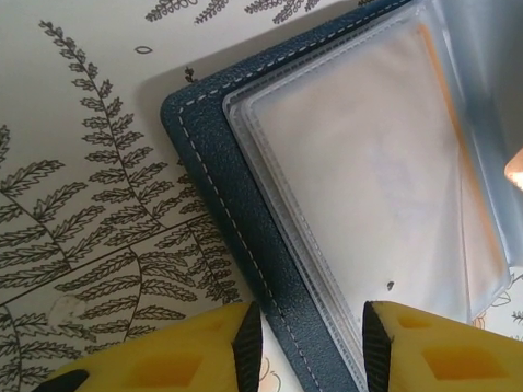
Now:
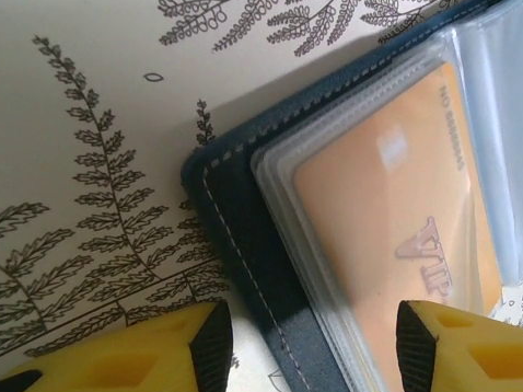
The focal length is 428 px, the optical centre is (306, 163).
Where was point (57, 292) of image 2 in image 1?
[77, 237]
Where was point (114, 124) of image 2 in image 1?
[112, 91]
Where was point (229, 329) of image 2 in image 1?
on the gripper
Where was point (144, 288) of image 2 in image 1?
[153, 236]
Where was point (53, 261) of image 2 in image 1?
[71, 209]
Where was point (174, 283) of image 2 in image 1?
[179, 232]
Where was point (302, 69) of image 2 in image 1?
[282, 35]
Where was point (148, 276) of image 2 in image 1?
[154, 225]
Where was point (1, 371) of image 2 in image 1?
[38, 302]
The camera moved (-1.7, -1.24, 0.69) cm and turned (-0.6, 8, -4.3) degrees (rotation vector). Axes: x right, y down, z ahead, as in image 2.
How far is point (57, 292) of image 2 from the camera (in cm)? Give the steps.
Match in image 1: (77, 237)
Lens distortion: small
Without the rotation = (77, 237) rotated by (0.6, -8, 4.3) degrees = (-12, 218)
Parallax in y = 218 - 292 = -74 px
Pixels from centre = 218 - 163 = 55 px
Depth = (focal length × move down - pixels from centre × move ahead) / parallax = (428 × (-1.24) - 55 × 0.69) / (-74) = (-530.72 - 37.95) / (-74) = -568.67 / (-74) = 7.7 cm
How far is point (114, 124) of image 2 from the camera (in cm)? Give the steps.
Match in image 1: (112, 91)
Lens distortion: small
Without the rotation = (112, 91) rotated by (0.6, -8, 4.3) degrees = (41, 63)
Parallax in x = 41 - 114 = -73 px
Pixels from centre = 41 - 306 = -265 px
Depth = (focal length × move right - pixels from centre × move ahead) / parallax = (428 × (-1.7) - (-265) × 0.69) / (-73) = (-727.6 - (-182.85)) / (-73) = -544.75 / (-73) = 7.5 cm
